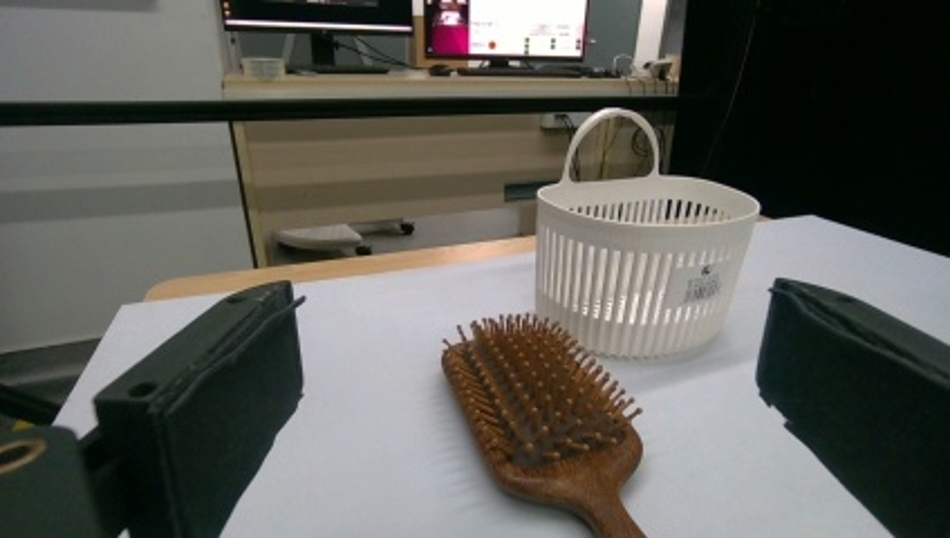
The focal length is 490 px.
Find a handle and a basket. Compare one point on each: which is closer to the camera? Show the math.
Handle: at (612, 113), depth: about 37.3 cm
Basket: at (644, 238), depth: about 29.6 cm
Depths: 29.6 < 37.3
Closer to the camera: basket
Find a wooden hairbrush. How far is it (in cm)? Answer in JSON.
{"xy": [543, 402], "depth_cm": 25.2}
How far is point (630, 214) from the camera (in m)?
0.414
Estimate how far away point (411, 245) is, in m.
2.141
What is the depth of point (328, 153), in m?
1.397
